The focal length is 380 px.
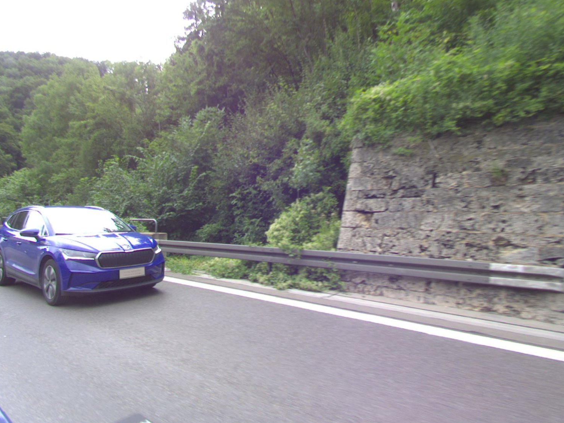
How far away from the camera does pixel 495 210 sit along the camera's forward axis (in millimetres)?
5862

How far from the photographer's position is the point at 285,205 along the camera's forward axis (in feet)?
39.3

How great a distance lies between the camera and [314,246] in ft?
28.3

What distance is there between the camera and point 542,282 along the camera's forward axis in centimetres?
505

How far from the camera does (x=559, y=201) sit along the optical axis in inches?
211

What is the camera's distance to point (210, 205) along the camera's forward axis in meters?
14.8

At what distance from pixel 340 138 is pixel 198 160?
6.79 meters

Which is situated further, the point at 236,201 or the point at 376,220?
the point at 236,201

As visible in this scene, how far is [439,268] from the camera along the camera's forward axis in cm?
595

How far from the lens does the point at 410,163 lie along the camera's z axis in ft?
23.0

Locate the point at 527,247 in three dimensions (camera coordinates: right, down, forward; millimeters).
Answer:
(3474, 487, 5426)

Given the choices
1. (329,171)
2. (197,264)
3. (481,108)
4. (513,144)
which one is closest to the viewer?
(513,144)

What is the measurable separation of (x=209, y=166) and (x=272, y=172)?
4552 mm

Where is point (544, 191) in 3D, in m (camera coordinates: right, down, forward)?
(3.74, -0.28, 5.47)

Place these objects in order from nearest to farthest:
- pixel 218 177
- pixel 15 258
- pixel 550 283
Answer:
pixel 550 283, pixel 15 258, pixel 218 177

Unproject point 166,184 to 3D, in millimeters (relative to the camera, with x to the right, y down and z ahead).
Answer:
(-4737, -1084, 15481)

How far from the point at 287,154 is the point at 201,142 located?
5.20 meters

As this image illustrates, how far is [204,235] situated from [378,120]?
8.34 m

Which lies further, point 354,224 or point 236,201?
point 236,201

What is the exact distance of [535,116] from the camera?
19.4ft

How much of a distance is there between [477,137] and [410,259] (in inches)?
91.8

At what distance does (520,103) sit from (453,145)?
1128 millimetres

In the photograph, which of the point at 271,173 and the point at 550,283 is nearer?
the point at 550,283
